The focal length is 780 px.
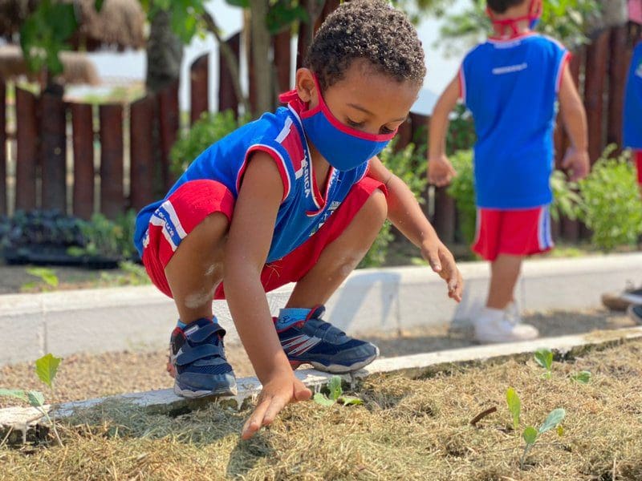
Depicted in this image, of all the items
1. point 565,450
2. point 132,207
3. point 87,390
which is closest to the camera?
point 565,450

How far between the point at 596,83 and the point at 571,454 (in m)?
6.26

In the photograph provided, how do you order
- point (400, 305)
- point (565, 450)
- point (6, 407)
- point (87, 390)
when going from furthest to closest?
1. point (400, 305)
2. point (87, 390)
3. point (6, 407)
4. point (565, 450)

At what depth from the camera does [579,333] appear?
4.31 meters

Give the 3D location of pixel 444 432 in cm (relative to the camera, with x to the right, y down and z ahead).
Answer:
(33, 51, 207)

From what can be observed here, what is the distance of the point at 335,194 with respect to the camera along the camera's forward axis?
2424 mm

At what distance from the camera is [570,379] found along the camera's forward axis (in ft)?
8.27

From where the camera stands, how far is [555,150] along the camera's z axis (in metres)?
7.23

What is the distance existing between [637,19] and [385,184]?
674 centimetres

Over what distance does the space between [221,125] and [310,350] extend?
12.7ft

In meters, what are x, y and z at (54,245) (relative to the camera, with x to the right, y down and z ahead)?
(-2.03, 0.04, 5.96)

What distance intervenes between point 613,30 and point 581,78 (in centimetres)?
57

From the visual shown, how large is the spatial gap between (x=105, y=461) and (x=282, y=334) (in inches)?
34.0

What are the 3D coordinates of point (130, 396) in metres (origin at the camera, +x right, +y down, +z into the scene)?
(-0.55, 0.45, 2.26)

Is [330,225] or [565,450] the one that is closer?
[565,450]

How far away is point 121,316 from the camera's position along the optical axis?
11.5 feet

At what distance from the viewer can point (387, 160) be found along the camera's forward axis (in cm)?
452

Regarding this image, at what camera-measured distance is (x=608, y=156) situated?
7.73 meters

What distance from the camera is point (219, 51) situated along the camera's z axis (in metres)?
6.65

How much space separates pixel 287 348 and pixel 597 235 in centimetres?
441

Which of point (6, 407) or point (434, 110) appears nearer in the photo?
point (6, 407)

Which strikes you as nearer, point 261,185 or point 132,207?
point 261,185

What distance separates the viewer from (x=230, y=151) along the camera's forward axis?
2.19m
